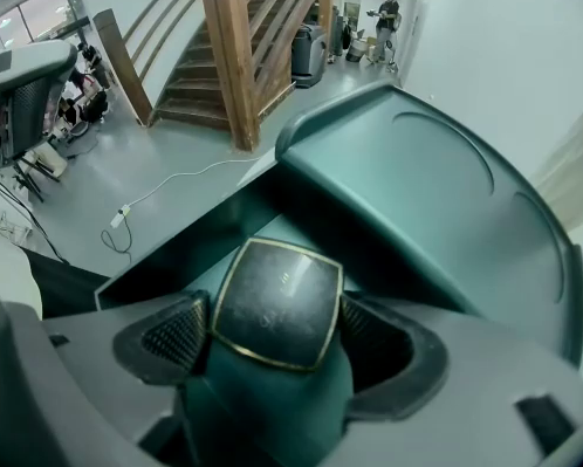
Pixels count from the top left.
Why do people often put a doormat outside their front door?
It lets people wipe dirt and water off their shoes before coming inside.

Can you tell how far the square dark-grey makeup compact at x=275, y=303 is from the camera? Tell me briefly.
Roughly 8.7 cm from the viewpoint.

how far the square dark-grey makeup compact at x=275, y=303 from pixel x=311, y=66
Tell me briefly.
About 235.6 cm, straight-line.

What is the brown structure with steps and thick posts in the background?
It is a wooden staircase.

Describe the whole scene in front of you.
Your gripper is holding a dark, square item with gold-coloured edges over an open green container. Behind it is a room with a grey floor, a wooden staircase and a cable on the ground. A person stands in the far background, and assorted equipment is scattered about to the left.

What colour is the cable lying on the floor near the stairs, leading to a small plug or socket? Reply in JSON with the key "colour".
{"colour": "white"}

